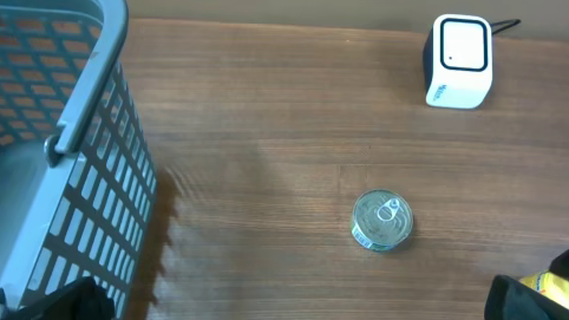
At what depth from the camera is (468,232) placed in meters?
0.502

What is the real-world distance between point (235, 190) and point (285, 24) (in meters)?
0.340

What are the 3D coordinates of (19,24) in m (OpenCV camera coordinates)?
(-0.244, -0.125, 0.357)

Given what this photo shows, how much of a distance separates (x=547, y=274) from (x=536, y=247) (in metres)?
0.139

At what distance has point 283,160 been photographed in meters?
0.555

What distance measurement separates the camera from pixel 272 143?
1.866 feet

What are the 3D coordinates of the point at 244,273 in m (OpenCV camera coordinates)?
(-0.049, 0.141, 0.478)

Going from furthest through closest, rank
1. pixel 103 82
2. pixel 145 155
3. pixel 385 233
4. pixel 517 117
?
pixel 517 117 → pixel 385 233 → pixel 145 155 → pixel 103 82

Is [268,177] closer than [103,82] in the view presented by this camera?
No

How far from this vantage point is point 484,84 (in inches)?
21.71

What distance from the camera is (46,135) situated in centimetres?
51.4

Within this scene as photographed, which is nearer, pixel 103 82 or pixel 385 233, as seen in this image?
pixel 103 82

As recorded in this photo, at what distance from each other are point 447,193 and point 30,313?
0.534m

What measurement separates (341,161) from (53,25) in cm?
37.8

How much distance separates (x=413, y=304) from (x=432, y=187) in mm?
165

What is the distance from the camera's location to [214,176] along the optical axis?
54.3 cm

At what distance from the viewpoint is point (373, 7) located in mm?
662

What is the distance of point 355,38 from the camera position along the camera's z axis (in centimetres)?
67.3

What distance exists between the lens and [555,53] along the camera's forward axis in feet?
2.156

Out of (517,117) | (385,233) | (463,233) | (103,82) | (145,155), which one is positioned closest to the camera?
(103,82)

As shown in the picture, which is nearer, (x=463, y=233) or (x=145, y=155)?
(x=145, y=155)

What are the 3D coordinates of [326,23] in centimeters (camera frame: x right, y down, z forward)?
(7.7, -25.0, 69.8)

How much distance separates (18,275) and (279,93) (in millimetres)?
458
